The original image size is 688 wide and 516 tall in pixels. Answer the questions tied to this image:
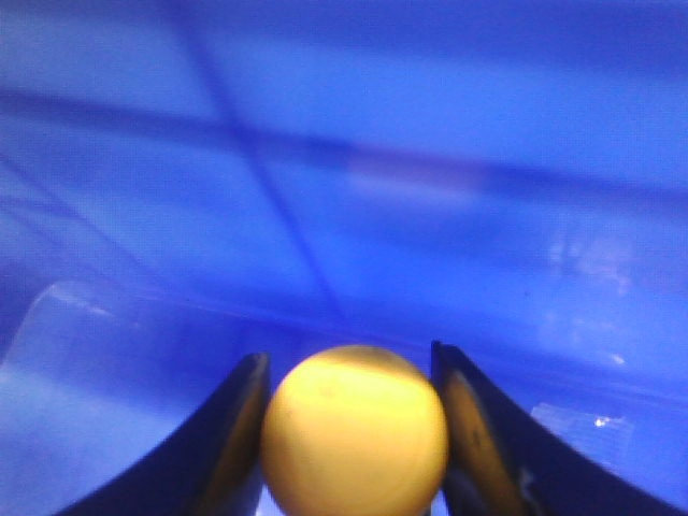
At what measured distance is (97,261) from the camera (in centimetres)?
18.0

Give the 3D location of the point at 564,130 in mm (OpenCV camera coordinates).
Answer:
(26, -13, 61)

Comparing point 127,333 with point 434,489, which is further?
point 127,333

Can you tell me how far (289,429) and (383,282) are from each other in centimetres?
4.2

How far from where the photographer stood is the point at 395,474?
0.321ft

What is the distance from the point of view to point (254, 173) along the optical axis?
90mm

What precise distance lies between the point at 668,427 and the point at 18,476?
21.6 cm

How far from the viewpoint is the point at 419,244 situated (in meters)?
0.101

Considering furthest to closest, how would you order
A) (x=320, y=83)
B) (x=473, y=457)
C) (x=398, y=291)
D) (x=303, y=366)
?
(x=398, y=291) → (x=303, y=366) → (x=473, y=457) → (x=320, y=83)

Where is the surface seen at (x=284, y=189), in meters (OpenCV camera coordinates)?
(-0.010, -0.010, 0.093)

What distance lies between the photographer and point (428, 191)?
0.082m

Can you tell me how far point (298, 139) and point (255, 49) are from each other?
1.7 centimetres

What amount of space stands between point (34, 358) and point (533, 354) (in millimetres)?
179

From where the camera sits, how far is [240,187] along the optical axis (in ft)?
0.317

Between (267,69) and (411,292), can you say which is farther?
(411,292)

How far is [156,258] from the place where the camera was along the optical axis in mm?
158

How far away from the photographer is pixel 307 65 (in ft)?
0.202
